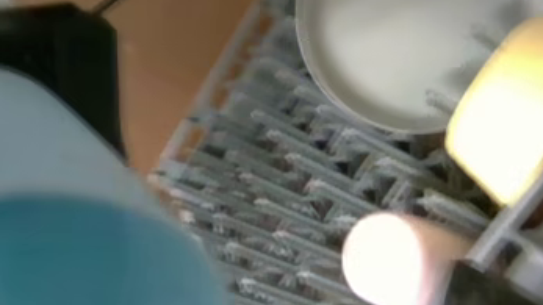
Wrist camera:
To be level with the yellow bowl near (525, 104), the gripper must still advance 15.7cm.
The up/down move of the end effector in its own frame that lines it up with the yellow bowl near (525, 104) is 3.7cm down.
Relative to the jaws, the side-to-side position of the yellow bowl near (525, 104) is 15.9cm to the right.
